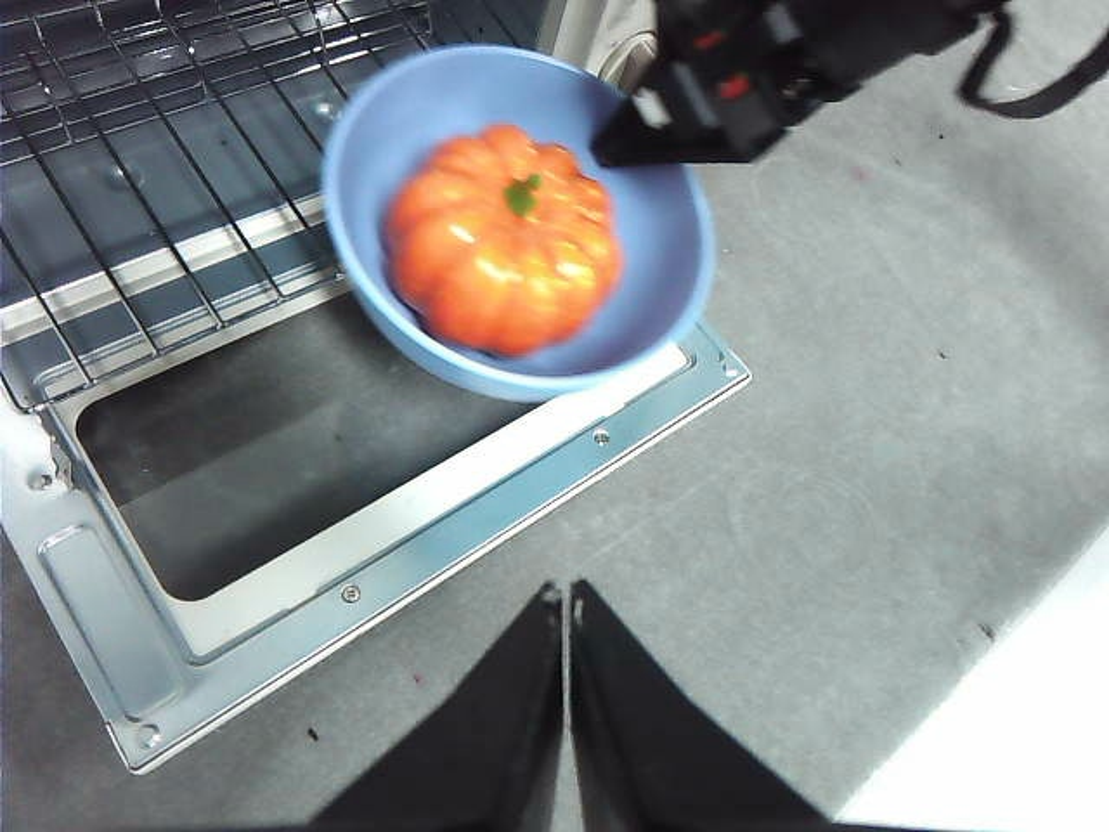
measured distance the lowered door at <432, 520> to the orange pumpkin at <501, 234>: 11.3 cm
breadth of the blue bowl at <415, 123>: 13.9 cm
the orange pumpkin at <501, 234> distance from lens: 28.5 cm
